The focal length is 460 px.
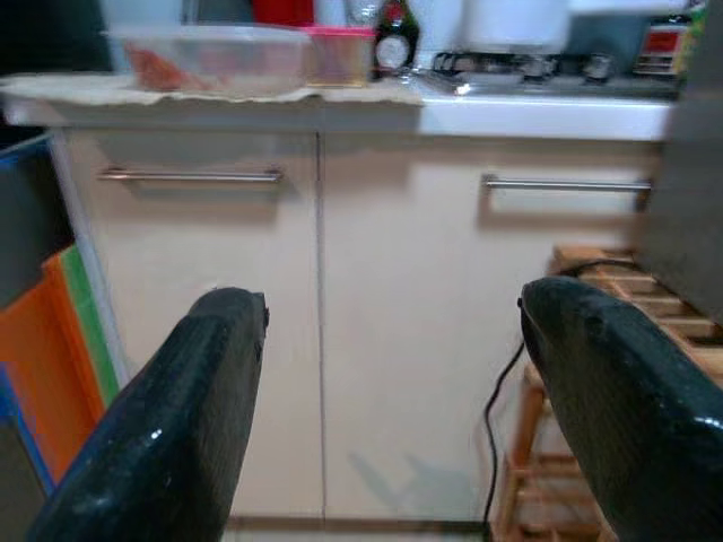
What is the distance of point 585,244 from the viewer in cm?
57.1

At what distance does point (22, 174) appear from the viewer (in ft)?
1.853

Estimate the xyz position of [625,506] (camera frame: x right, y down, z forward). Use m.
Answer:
(0.040, 0.036, 0.069)

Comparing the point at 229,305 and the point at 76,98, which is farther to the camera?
the point at 76,98

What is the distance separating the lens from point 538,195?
1.785 feet

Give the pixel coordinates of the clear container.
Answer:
(209, 59)

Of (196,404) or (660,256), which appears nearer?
(196,404)

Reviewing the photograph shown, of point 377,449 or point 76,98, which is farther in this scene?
point 377,449

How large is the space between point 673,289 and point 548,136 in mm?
208

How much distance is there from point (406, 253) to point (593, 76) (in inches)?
12.46

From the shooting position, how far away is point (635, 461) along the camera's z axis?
65 mm

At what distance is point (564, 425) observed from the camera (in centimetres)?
8.8

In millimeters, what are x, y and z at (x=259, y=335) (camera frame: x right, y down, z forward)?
(-21, 15, 97)

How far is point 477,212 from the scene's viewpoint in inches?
22.04

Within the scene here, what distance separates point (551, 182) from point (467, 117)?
0.129 meters

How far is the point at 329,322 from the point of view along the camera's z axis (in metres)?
0.636

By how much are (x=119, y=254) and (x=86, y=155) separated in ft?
0.430

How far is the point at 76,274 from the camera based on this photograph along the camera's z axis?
0.613 meters
